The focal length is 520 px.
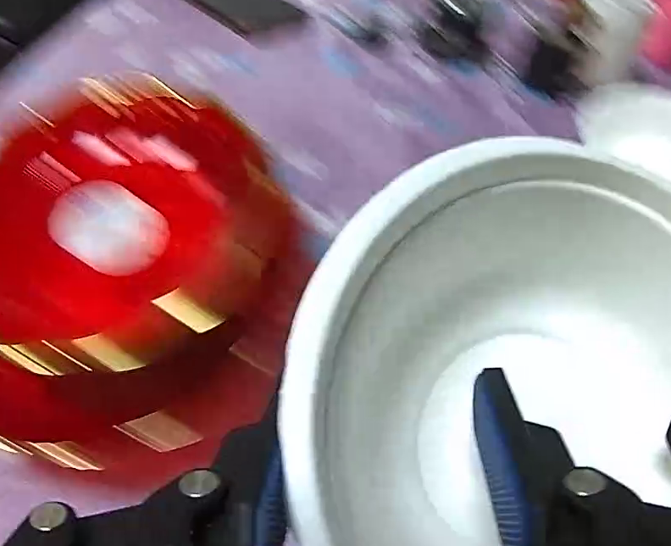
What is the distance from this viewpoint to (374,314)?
0.431 feet

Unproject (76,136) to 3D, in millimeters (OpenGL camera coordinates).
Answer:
(-136, 68, -241)

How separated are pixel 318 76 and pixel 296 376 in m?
0.354

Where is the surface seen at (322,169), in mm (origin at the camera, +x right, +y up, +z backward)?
(-9, 66, -333)

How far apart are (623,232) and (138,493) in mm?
209

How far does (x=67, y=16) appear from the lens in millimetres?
1106

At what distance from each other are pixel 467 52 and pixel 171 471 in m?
0.422

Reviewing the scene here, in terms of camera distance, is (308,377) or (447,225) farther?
(447,225)

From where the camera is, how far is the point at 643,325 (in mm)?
150

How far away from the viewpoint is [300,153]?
0.341 m

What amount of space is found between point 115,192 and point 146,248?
0.125 feet

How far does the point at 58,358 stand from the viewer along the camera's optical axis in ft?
0.531

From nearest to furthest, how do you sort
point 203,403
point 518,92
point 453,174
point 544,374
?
point 453,174
point 544,374
point 203,403
point 518,92

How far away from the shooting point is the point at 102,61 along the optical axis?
0.382 metres

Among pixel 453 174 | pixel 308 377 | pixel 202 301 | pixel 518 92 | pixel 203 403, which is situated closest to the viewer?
pixel 308 377

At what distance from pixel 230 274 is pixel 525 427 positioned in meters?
0.126

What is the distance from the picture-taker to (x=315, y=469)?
93 millimetres

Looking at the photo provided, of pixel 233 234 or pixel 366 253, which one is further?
pixel 233 234

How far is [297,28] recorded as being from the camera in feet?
1.502

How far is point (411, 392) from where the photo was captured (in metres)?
0.145

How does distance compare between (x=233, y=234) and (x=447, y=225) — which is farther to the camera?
(x=233, y=234)

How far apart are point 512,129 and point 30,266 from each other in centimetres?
35.6

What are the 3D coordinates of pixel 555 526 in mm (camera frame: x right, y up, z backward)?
(34, -41, -71)
